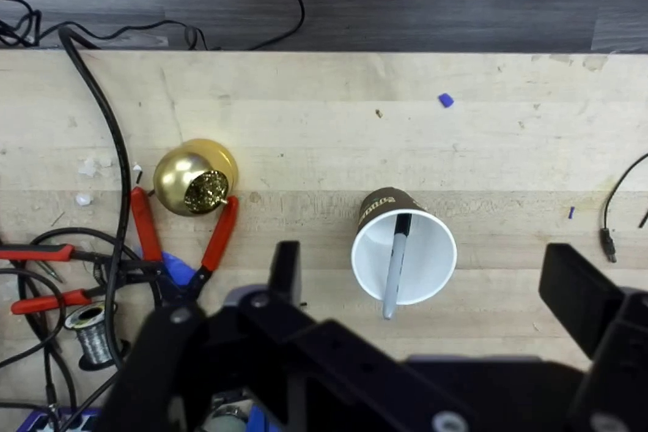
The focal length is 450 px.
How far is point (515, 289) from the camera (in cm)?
51.2
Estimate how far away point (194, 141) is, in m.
0.432
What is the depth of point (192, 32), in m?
1.217
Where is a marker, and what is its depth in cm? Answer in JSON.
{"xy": [396, 267], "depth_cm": 39.9}
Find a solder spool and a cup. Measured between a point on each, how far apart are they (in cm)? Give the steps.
Solder spool: pixel (93, 335), depth ≈ 47.0 cm
Cup: pixel (382, 205), depth ≈ 39.5 cm
Difference across the image ≈ 32.4 cm
Depth difference = 47.0 - 39.5 = 7.5 cm
Total distance = √(difference across the image² + depth difference²) = √(32.4² + 7.5²) = 33.3 cm
